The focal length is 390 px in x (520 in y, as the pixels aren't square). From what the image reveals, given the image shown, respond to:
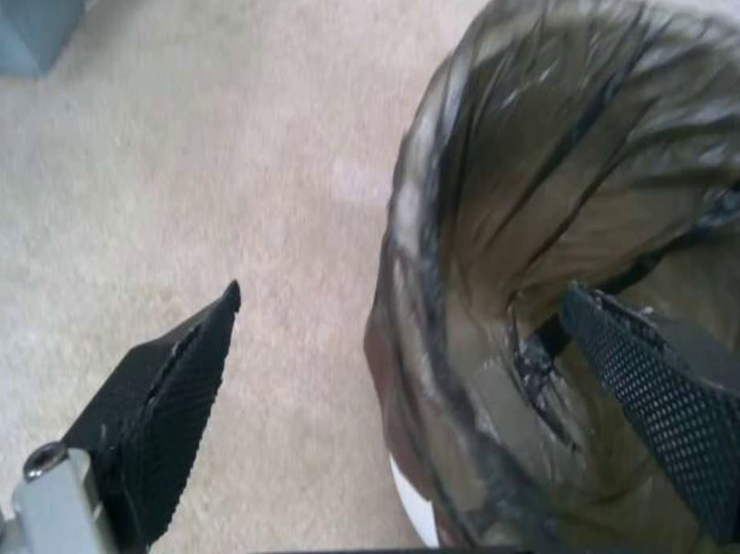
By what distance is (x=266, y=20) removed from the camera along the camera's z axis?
1.784 feet

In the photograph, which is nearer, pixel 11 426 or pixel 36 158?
pixel 11 426

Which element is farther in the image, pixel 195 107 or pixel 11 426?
pixel 195 107

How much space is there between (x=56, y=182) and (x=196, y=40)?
0.718 ft

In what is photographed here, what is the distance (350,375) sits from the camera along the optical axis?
0.37 m

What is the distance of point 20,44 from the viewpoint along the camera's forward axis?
46.2cm

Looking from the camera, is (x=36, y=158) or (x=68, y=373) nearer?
(x=68, y=373)

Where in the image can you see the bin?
(557, 233)

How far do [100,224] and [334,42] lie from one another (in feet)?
1.10

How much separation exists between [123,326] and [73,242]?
0.10m

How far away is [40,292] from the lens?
0.37 meters

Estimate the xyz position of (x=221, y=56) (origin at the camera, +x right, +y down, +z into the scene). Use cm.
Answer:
(-19.6, -21.8, 51.1)

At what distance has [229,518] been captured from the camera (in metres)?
0.32

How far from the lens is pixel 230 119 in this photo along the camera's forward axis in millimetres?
472

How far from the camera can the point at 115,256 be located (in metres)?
0.39

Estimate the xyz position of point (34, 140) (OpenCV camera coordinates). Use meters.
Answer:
(-0.386, -0.118, 0.439)

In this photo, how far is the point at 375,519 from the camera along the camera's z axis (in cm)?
32.5

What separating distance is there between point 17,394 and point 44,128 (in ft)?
0.81
